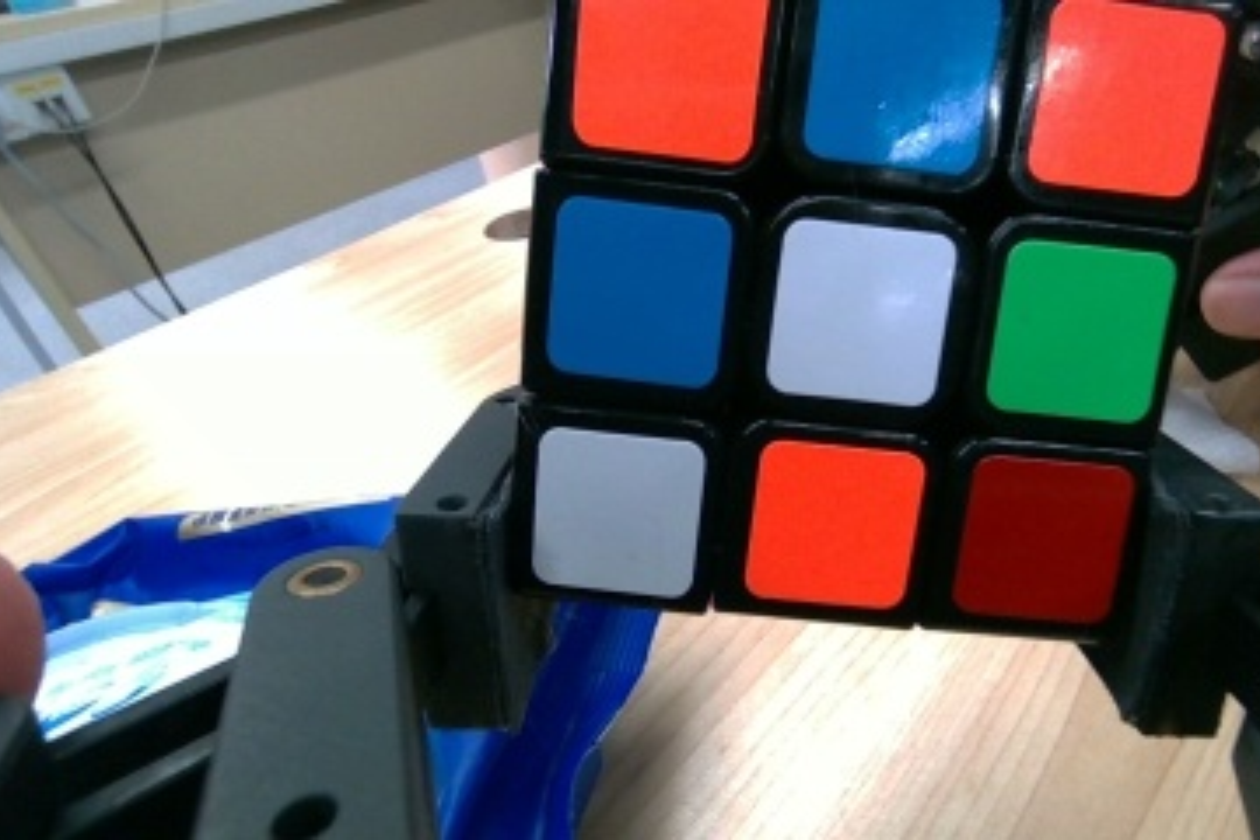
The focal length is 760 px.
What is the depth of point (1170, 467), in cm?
8.0
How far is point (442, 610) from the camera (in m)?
0.074
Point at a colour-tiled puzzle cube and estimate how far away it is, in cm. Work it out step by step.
Location: (869, 197)
Opposite edges: (528, 276), (1174, 324)
Size in pixels = sqrt((1174 - 528)**2 + (324 - 276)**2) = 648 px
Actual size ~ 6.2 cm
Distance from the camera = focal length * actual size / size in pixels = 760 * 6.2 / 648 = 7.3 cm
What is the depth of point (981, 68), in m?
0.068
